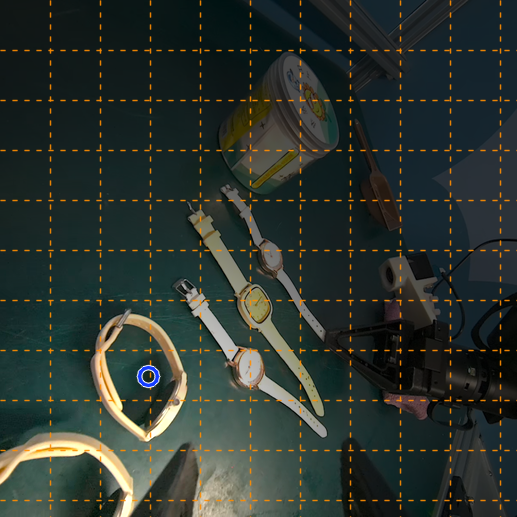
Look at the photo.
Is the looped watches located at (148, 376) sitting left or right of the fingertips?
Left, I think.
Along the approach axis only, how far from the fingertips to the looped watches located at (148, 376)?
0.080 meters from the fingertips.
